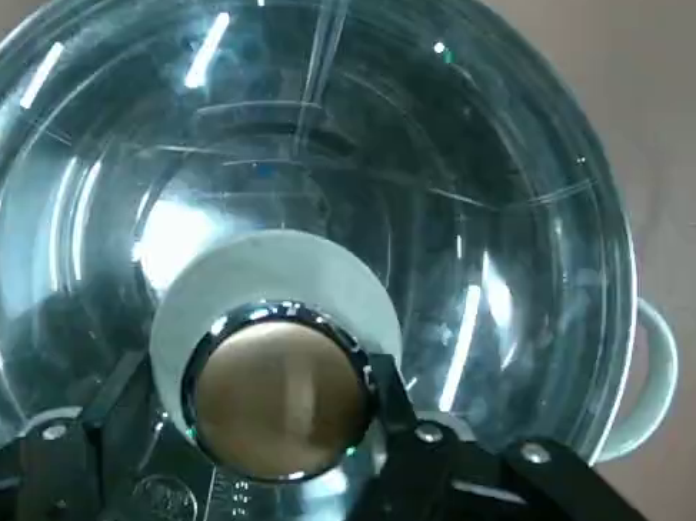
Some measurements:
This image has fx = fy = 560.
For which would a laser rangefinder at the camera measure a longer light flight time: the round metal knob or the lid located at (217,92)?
the lid

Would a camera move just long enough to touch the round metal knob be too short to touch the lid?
yes

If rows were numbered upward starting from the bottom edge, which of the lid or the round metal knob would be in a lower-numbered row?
the round metal knob

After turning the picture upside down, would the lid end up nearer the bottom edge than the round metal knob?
yes

